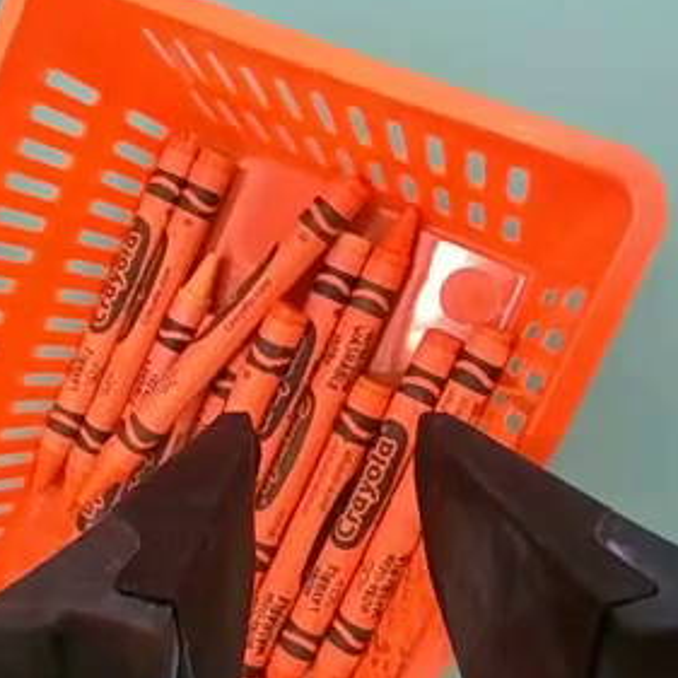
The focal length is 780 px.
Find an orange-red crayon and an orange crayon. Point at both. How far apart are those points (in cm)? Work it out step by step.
Orange-red crayon: at (334, 208), depth ≈ 15.1 cm
Orange crayon: at (211, 177), depth ≈ 16.7 cm
Gap in the image plane ≈ 2.6 cm
Depth gap = 16.7 − 15.1 = 1.6 cm
Total distance = √(gap in the image plane² + depth gap²) = √(2.6² + 1.6²) = 3.1 cm
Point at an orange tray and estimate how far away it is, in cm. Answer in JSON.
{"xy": [119, 59], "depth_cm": 14.6}
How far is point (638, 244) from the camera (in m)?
0.10
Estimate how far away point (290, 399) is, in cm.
15.7
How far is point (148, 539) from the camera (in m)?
0.07
